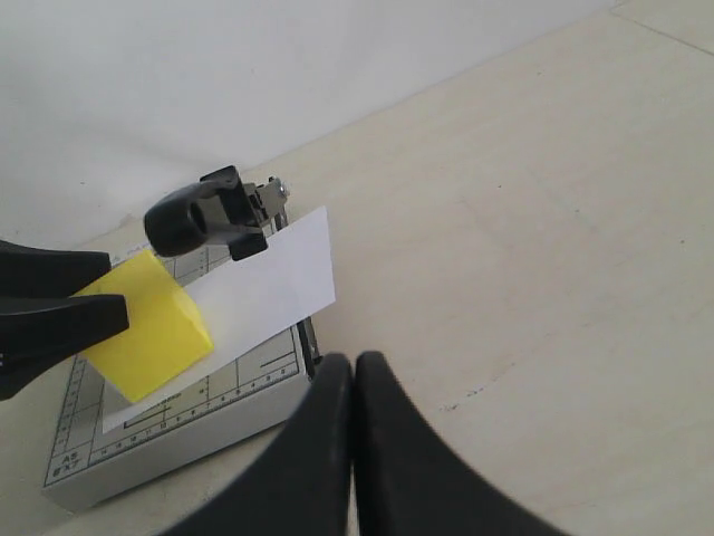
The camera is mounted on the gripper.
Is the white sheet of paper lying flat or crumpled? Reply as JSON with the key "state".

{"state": "flat"}

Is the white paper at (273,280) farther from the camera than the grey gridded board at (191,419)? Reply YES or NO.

YES.

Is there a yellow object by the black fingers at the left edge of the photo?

Yes, there is.

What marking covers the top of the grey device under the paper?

Its top is marked with a grid of dark lines.

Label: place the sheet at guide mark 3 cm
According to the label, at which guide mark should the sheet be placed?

3 cm

